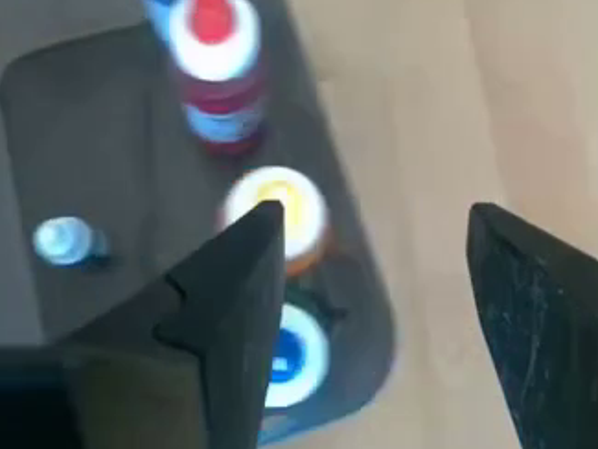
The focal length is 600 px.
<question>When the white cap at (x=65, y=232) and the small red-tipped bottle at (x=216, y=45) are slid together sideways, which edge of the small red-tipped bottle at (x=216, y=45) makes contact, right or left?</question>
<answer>left</answer>
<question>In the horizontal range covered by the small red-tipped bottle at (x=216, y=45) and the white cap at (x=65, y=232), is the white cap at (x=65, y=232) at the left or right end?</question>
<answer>left</answer>
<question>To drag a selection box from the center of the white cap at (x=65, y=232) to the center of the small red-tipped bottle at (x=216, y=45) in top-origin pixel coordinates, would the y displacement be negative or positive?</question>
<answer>negative</answer>
